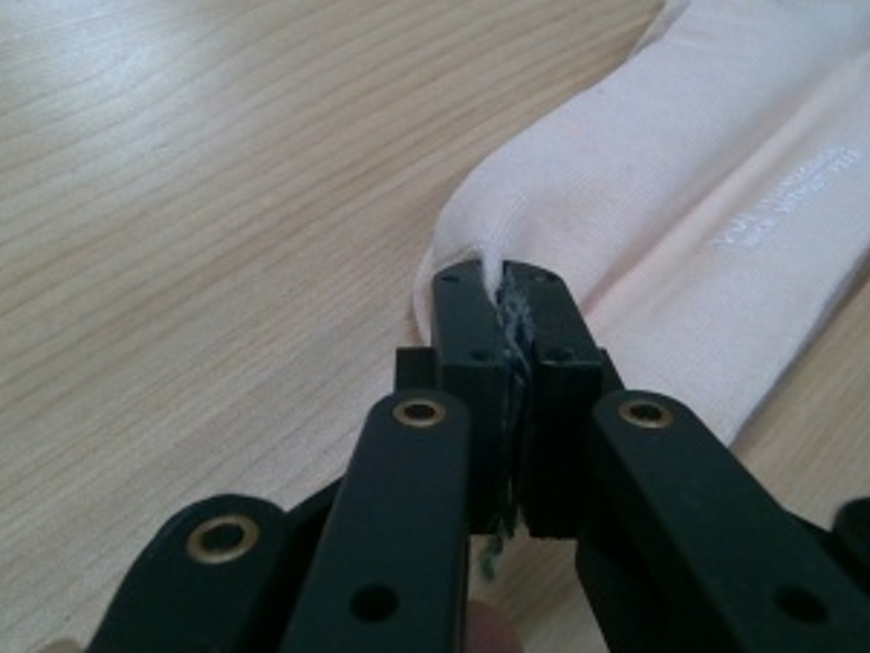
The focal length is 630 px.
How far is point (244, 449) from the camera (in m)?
0.114
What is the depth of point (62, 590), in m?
0.099
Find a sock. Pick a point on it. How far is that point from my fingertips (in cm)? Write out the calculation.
Where the fingertips would meet: pixel (486, 317), depth: about 11.2 cm
Sock: pixel (703, 189), depth: about 13.1 cm
Forward = object depth - fingertip depth = 13.1 - 11.2 = 1.9 cm
Right of the fingertips: about 4.7 cm
Down from the fingertips: about -2.7 cm
Total distance = sqrt(forward^2 + right^2 + down^2) = sqrt(1.9^2 + 4.7^2 + (-2.7)^2) = 5.7 cm
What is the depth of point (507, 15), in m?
0.190
